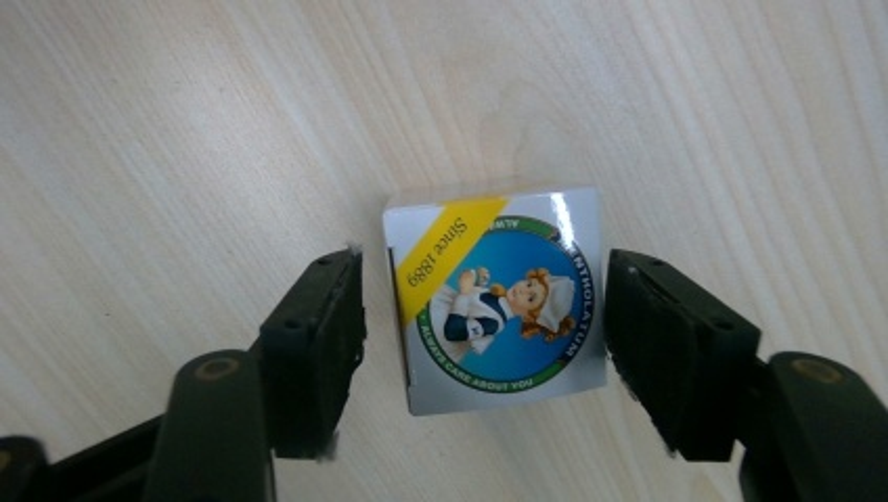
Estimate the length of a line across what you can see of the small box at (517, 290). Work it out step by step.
True span ≈ 4.5 cm
Endpoints: (397, 305), (599, 281)
Apparent span = √((599 − 397)² + (305 − 281)²) = 203 px
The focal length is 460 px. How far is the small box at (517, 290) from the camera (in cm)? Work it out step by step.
Depth = focal length × true span / apparent span = 460 × 4.5 / 203 = 10.2 cm
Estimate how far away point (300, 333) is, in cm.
6.8
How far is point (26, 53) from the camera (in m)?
0.137
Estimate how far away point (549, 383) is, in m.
0.111
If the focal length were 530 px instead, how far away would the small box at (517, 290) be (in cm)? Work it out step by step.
Depth = focal length × true span / apparent span = 530 × 4.5 / 203 = 11.7 cm
